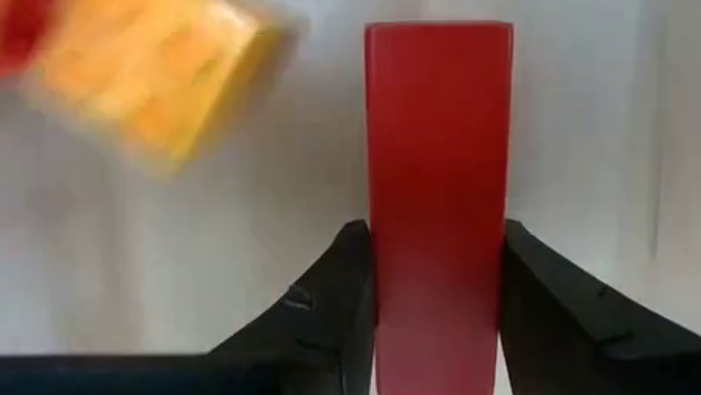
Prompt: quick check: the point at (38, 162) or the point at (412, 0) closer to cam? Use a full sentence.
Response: Measured from the camera, the closer of the point at (38, 162) and the point at (412, 0) is the point at (412, 0).

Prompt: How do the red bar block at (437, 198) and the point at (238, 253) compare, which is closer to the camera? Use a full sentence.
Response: Between the red bar block at (437, 198) and the point at (238, 253), the one closer to the camera is the red bar block at (437, 198).

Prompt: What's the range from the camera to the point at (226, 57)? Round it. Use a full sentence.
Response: Seen from the camera, the point at (226, 57) lies at a depth of 0.09 metres.

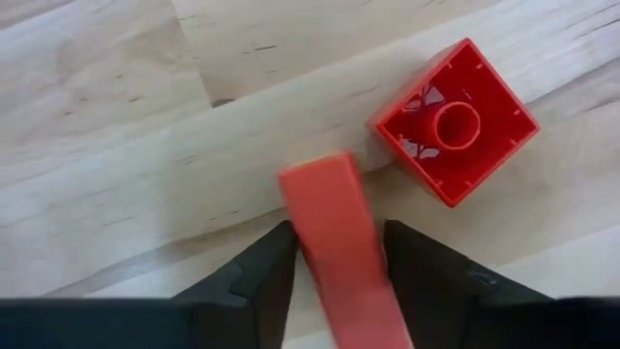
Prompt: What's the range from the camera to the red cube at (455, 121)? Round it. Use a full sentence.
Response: Seen from the camera, the red cube at (455, 121) lies at a depth of 0.08 metres.

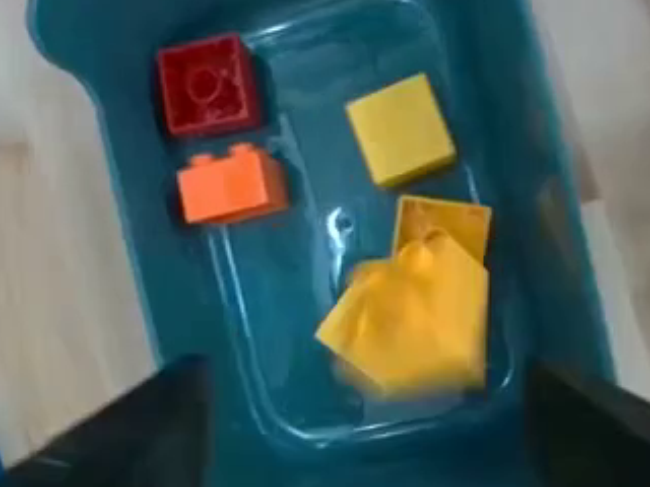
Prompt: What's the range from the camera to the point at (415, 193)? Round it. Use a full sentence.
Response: Seen from the camera, the point at (415, 193) lies at a depth of 0.26 metres.

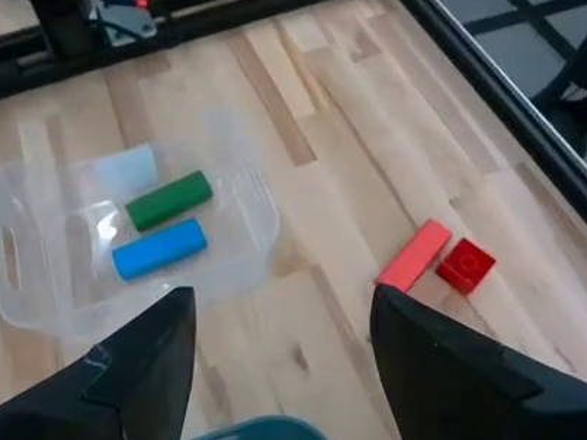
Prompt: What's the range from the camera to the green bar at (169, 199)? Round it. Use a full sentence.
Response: Seen from the camera, the green bar at (169, 199) lies at a depth of 0.40 metres.

